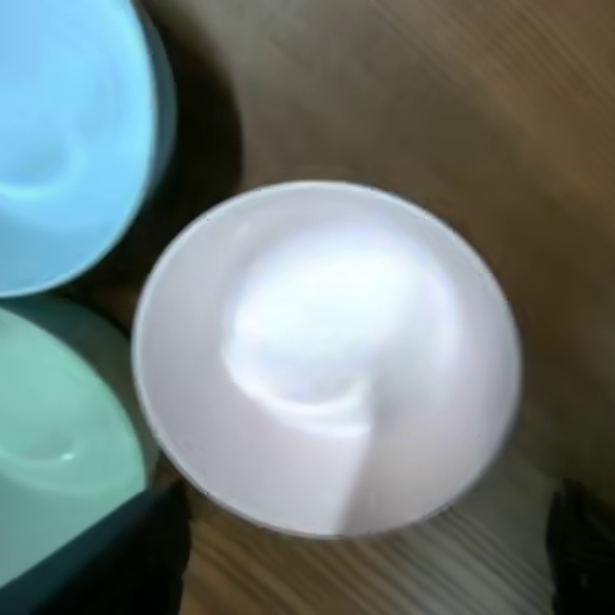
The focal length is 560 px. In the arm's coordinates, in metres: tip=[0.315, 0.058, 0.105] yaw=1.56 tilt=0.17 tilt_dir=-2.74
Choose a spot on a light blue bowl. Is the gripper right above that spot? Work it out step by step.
Light blue bowl: pixel (0, 110)
Where the gripper would land: (391, 313)
Error right in the picture ~ -0.142 m
Error up in the picture ~ 0.067 m
Picture right, in the arm's axes = (cos(yaw), sin(yaw)) = (cos(1.56), sin(1.56)) = (0.011, 1.000)
Picture up, in the arm's axes = (-sin(yaw), cos(yaw)) = (-1.000, 0.011)
Move = error right * picture right + error up * picture up = -0.142 * (0.011, 1.000) + 0.067 * (-1.000, 0.011) = (-0.069, -0.141) m
New position = tip + move = (0.315, 0.058) + (-0.069, -0.141) = (0.246, -0.083) m
Length of the move = sqrt((-0.069)**2 + (-0.141)**2) = 0.157 m
Lined up (within 0.02 m)? 0.157 >= 0.02, so no
